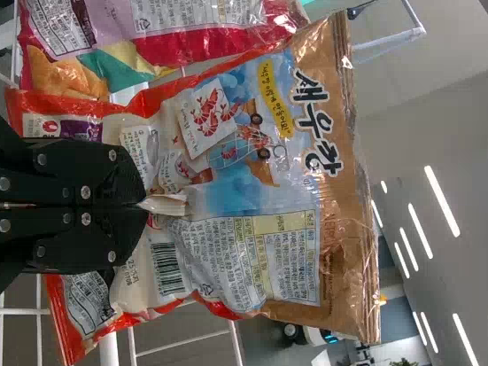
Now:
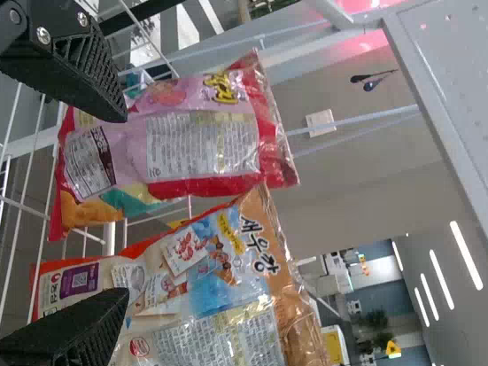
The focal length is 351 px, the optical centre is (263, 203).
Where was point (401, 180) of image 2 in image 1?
[386, 119]
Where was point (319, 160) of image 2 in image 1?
hidden
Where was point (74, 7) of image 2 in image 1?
out of view
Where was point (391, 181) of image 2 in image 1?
[377, 120]
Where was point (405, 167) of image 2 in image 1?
[390, 105]
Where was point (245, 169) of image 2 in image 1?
[250, 22]
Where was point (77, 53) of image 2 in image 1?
out of view
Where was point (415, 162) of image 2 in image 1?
[400, 99]
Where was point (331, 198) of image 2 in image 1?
hidden
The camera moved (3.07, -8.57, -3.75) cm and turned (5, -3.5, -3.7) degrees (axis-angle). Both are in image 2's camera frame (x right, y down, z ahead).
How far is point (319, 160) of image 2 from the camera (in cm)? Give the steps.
Same point in image 1: hidden, so can't triangulate
Depth ~ 146.6 cm
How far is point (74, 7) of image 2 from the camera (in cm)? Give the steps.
Same point in image 1: out of view, so can't triangulate
Depth ~ 12.0 cm
